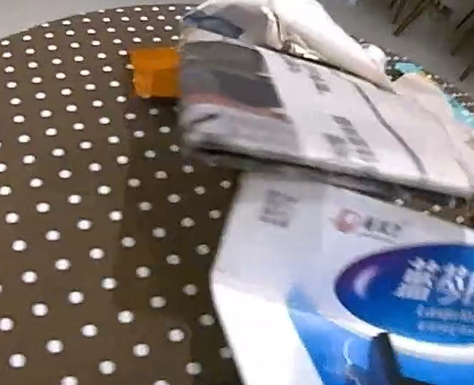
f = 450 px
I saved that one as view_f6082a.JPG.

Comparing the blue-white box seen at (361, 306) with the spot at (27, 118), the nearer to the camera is the blue-white box seen at (361, 306).
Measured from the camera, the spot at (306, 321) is 118 millimeters away.
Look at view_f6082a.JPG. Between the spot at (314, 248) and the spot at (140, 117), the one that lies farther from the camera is the spot at (140, 117).
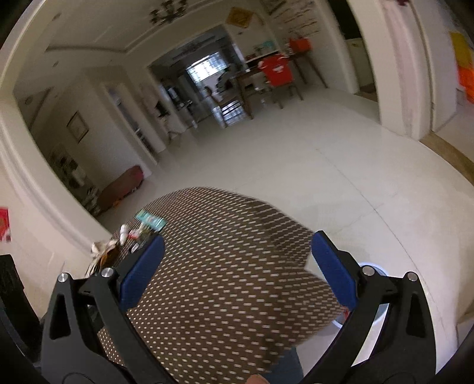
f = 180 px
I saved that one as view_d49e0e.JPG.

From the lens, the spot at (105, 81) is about 2610 millimeters away.
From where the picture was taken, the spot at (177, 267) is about 263 millimeters away.
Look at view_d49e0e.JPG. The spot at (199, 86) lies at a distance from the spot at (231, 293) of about 5428 millimeters.
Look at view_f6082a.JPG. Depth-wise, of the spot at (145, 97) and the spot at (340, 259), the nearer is the spot at (340, 259).
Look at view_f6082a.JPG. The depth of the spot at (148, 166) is 178 millimeters.
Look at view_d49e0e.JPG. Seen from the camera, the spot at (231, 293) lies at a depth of 197 millimeters.
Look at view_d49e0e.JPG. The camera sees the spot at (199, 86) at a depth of 4626 millimeters.
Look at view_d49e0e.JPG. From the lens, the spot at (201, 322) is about 175 millimeters away.
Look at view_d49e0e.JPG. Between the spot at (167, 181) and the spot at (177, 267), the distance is 2431 millimeters.
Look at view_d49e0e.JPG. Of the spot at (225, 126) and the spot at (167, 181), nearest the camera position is the spot at (167, 181).
